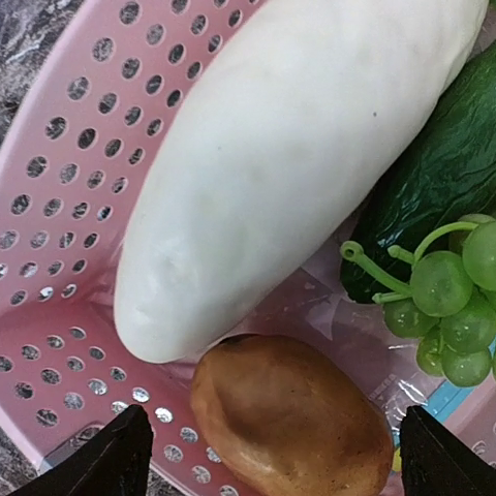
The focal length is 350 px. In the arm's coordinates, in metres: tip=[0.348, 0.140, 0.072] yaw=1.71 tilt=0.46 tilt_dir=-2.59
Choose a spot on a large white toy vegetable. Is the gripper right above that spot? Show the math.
Large white toy vegetable: at (319, 92)
Where the gripper would land: (283, 410)
Offset right in the image ≈ 0.013 m
Offset up in the image ≈ 0.093 m
Image right, in the arm's axes = (cos(yaw), sin(yaw)) = (cos(1.71), sin(1.71)) = (-0.139, 0.990)
Image up, in the arm's axes = (-sin(yaw), cos(yaw)) = (-0.990, -0.139)
Move = offset right · image right + offset up · image up = 0.013 · (-0.139, 0.990) + 0.093 · (-0.990, -0.139) = (-0.094, 0.000) m
Goal = tip + move = (0.348, 0.140) + (-0.094, 0.000) = (0.254, 0.140) m
Distance to move = √((-0.094)² + 0.000²) = 0.094 m
Lined up (within 0.02 m)? 0.094 ≥ 0.02, so no
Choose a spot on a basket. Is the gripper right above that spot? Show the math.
Basket: at (41, 355)
Where the gripper would land: (283, 410)
Offset right in the image ≈ -0.105 m
Offset up in the image ≈ 0.006 m
Image right, in the arm's axes = (cos(yaw), sin(yaw)) = (cos(1.71), sin(1.71)) = (-0.139, 0.990)
Image up, in the arm's axes = (-sin(yaw), cos(yaw)) = (-0.990, -0.139)
Move = offset right · image right + offset up · image up = -0.105 · (-0.139, 0.990) + 0.006 · (-0.990, -0.139) = (0.009, -0.105) m
Goal = tip + move = (0.348, 0.140) + (0.009, -0.105) = (0.357, 0.035) m
Distance to move = √(0.009² + (-0.105)²) = 0.105 m
Lined up (within 0.02 m)? 0.105 ≥ 0.02, so no
